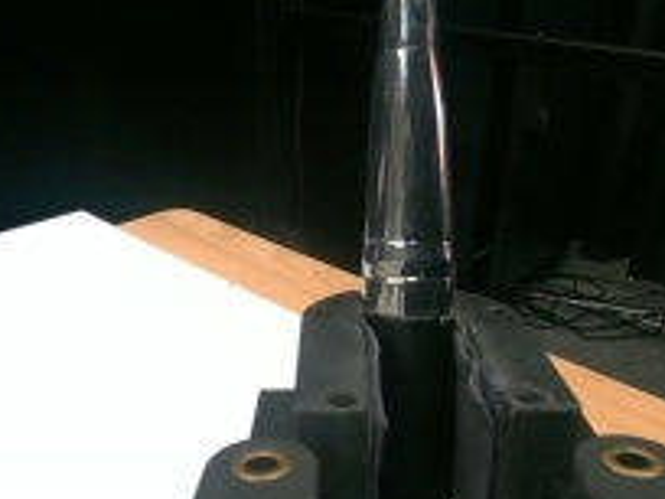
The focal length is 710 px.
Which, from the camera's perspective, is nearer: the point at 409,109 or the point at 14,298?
the point at 409,109

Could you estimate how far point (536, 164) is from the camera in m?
1.598

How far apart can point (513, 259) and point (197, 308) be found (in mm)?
1331

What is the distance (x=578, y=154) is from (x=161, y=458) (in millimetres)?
1705

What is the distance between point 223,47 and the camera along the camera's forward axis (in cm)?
133.0

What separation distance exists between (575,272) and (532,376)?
2.092 m

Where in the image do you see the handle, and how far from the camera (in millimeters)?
(409, 125), 99 millimeters

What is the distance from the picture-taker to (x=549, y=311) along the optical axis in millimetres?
1859

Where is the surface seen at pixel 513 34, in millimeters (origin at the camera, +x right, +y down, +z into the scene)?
(275, -325, 1101)

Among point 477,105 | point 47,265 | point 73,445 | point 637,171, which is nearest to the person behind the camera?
point 73,445

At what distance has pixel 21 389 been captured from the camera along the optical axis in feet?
1.244

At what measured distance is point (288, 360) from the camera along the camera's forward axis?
41.2 cm

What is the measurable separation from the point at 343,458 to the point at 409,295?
0.029 metres

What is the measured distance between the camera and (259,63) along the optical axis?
4.607 feet

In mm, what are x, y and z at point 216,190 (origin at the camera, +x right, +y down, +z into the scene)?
(-226, -112, 1408)

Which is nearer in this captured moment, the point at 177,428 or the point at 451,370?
the point at 451,370

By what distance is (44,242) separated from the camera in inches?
21.86

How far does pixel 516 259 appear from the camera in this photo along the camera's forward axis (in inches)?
67.27
